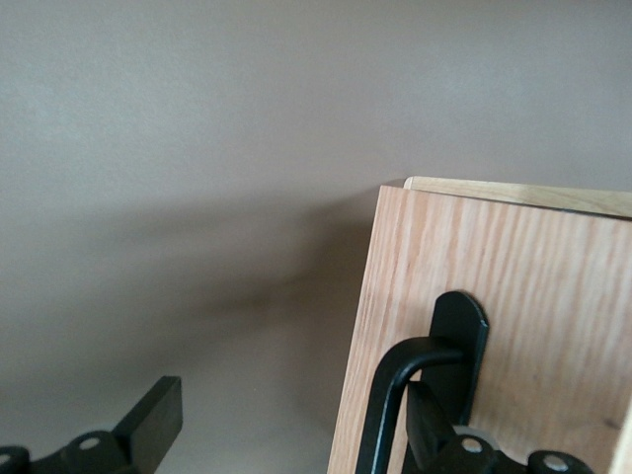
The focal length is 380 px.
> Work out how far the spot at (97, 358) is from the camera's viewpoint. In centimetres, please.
33.7 cm
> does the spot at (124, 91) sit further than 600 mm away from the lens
No
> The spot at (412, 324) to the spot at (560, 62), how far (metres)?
0.446 m
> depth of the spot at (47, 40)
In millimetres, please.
278 mm
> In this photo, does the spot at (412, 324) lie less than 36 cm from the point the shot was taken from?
Yes
